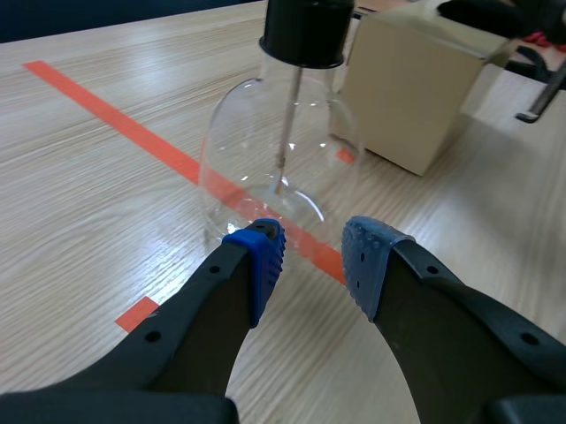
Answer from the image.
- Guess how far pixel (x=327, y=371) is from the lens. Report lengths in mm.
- 173 mm or so.
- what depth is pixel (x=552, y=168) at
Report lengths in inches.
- Maybe 13.6 in.
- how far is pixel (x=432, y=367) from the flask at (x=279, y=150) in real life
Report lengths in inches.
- Around 4.4 in, point to point.
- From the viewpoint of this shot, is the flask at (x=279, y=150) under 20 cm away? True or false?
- true
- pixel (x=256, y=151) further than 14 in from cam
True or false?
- false
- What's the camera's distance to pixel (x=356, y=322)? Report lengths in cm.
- Roughly 19.4 cm.
